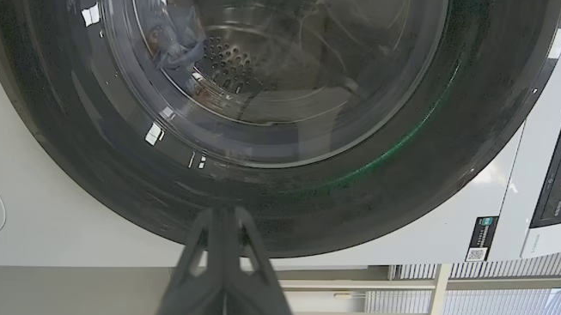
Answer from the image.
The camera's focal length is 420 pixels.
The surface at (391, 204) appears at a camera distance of thirty-eight centimetres.
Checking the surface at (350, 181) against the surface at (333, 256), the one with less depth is the surface at (350, 181).
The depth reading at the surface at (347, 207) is thirty-nine centimetres.
